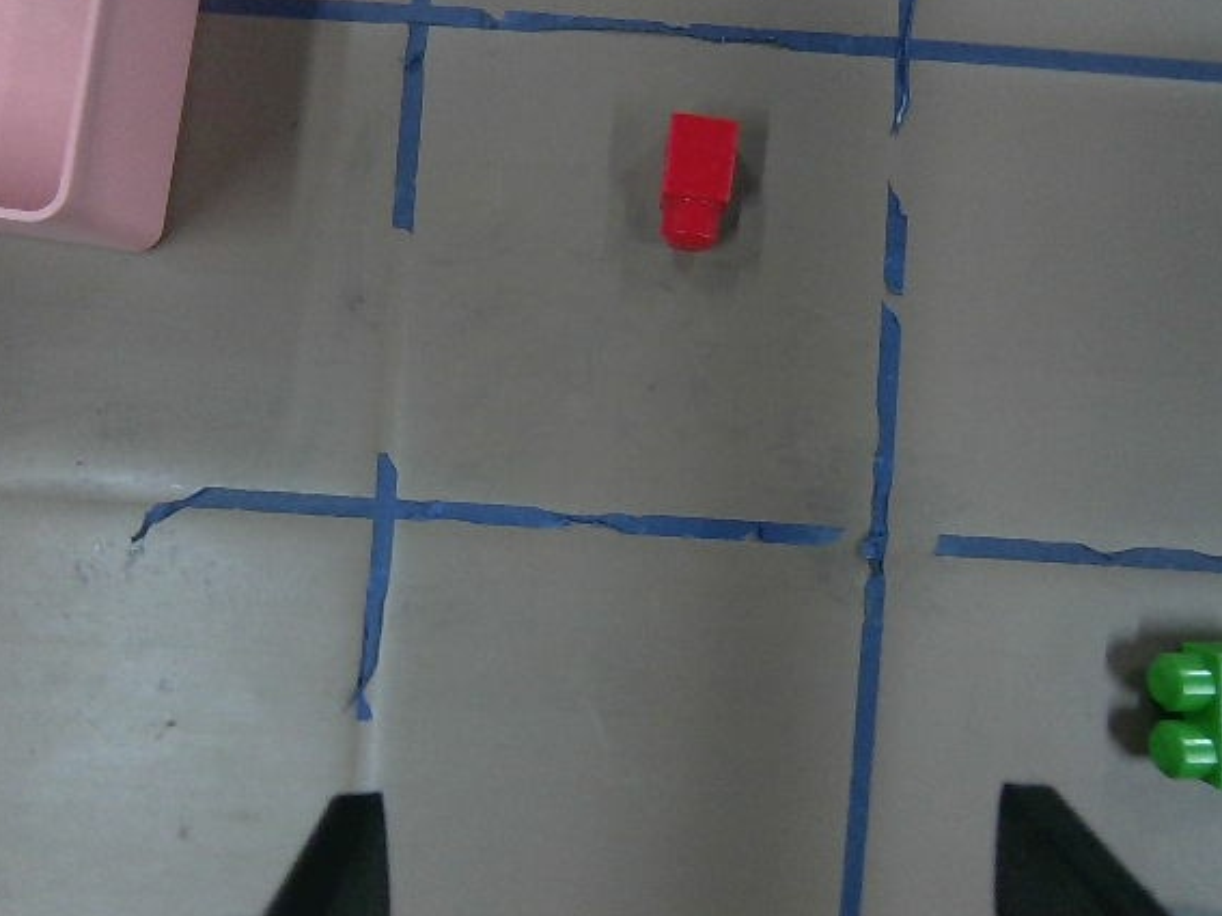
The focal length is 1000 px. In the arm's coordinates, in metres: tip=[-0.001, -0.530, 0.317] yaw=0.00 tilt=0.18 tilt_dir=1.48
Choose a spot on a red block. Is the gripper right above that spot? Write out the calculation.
Red block: at (701, 154)
Going straight down, the gripper lands at: (630, 618)
Error right in the picture ≈ 0.035 m
Error up in the picture ≈ 0.211 m
Picture right, in the arm's axes = (cos(yaw), sin(yaw)) = (cos(0.00), sin(0.00)) = (1.000, 0.000)
Picture up, in the arm's axes = (-sin(yaw), cos(yaw)) = (0.000, 1.000)
Move = error right × picture right + error up × picture up = 0.035 × (1.000, 0.000) + 0.211 × (0.000, 1.000) = (0.035, 0.211) m
Goal = tip + move = (-0.001, -0.530) + (0.035, 0.211) = (0.034, -0.319) m
Length of the move = √(0.035² + 0.211²) = 0.214 m
Lined up (within 0.02 m)? 0.214 ≥ 0.02, so no
